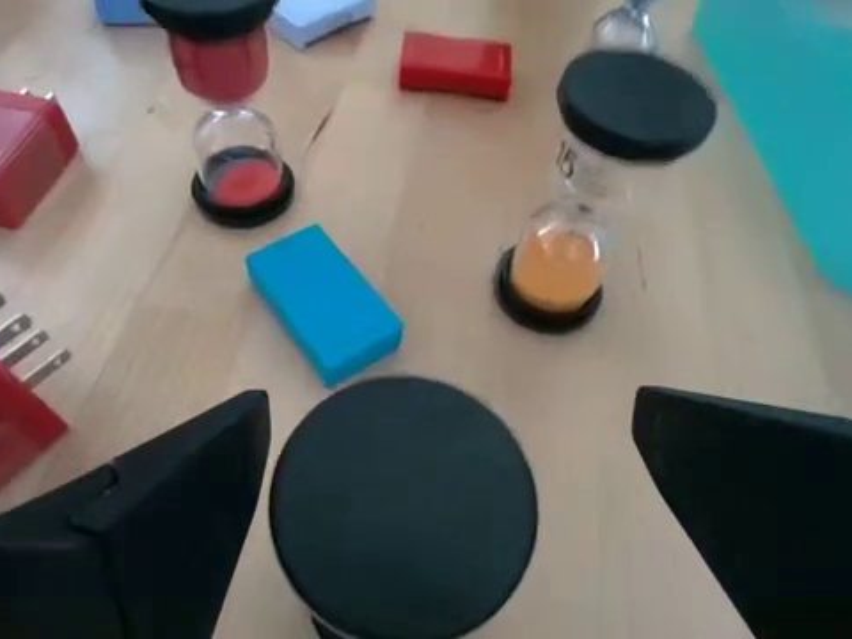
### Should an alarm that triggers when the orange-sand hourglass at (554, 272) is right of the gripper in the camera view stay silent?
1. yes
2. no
2.

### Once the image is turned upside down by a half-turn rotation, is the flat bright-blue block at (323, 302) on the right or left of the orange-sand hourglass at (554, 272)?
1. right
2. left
1.

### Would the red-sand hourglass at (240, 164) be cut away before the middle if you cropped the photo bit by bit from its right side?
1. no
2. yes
1.

